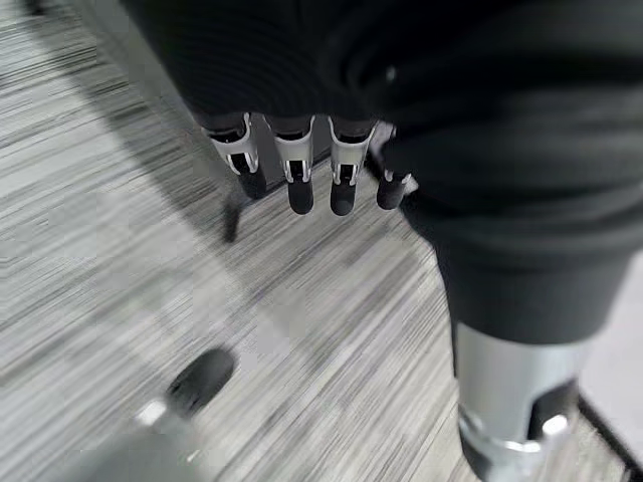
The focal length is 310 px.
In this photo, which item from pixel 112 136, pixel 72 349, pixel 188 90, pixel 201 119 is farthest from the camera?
pixel 112 136

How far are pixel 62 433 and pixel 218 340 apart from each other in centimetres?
23.3

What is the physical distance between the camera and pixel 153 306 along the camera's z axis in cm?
52.0

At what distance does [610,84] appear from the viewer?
0.127 ft

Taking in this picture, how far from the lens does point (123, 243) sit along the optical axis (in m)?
0.537

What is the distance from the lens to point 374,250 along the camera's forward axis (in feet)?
2.324

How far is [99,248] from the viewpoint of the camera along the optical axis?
524 millimetres

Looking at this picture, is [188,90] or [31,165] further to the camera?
[31,165]

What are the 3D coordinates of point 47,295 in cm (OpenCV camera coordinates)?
(-43.2, 5.5, 48.0)

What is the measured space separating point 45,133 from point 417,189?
0.747m

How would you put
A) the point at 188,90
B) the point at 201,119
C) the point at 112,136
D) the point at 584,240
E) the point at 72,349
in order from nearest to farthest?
the point at 584,240 < the point at 188,90 < the point at 201,119 < the point at 72,349 < the point at 112,136

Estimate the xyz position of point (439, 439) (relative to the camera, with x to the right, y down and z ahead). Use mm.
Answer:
(215, 351, 614)

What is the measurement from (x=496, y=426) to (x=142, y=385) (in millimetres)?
547

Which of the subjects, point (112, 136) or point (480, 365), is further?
point (112, 136)

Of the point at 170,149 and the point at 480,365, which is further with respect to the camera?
the point at 170,149

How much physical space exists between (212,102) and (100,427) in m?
0.553

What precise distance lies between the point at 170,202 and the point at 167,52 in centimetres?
58.8

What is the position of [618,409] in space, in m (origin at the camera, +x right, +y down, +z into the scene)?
(0.652, 0.338, 0.702)

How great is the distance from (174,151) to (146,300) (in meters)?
0.300

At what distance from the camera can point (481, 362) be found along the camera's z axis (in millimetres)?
62

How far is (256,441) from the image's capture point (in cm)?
50.5

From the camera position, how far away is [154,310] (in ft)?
1.703

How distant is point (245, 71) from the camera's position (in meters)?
0.065
